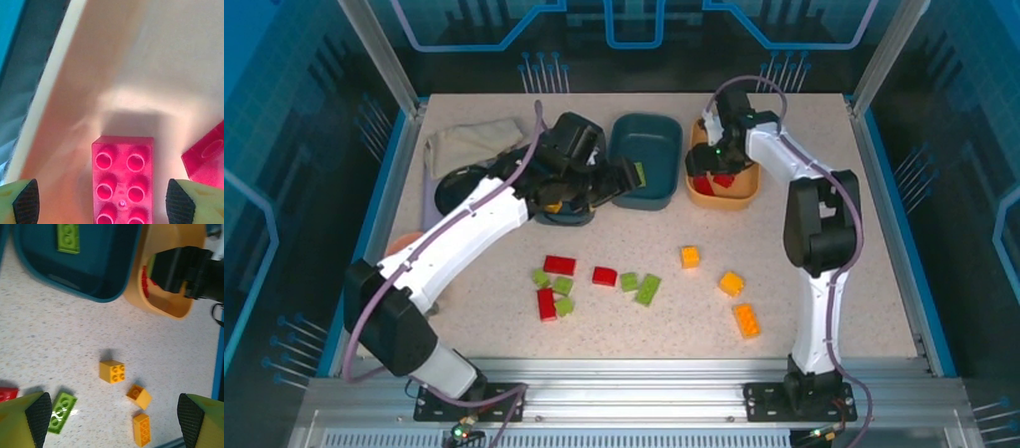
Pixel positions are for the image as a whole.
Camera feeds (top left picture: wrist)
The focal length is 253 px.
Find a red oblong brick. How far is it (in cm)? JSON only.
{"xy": [123, 189], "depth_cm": 12.9}
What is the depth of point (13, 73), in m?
0.103
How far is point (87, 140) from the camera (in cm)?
14.9
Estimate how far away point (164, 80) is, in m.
0.139
